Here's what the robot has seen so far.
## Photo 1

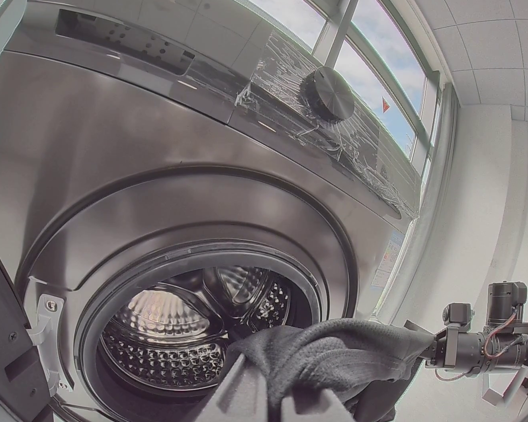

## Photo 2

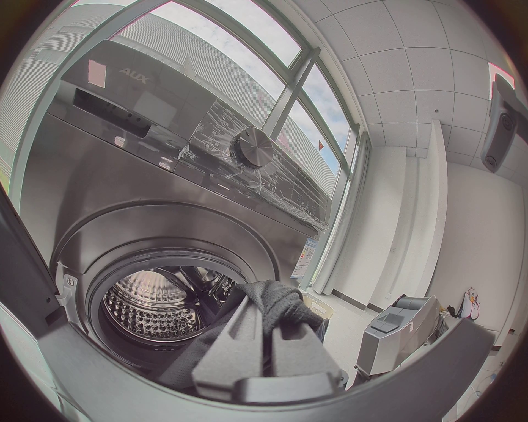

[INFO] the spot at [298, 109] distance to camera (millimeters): 1193
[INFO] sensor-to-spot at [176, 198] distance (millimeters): 151
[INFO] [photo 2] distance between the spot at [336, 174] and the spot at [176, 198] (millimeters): 2274
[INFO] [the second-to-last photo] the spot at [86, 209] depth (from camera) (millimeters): 127
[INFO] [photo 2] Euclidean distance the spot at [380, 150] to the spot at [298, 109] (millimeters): 1999
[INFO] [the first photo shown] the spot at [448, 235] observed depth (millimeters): 1670
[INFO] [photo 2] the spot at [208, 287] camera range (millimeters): 530
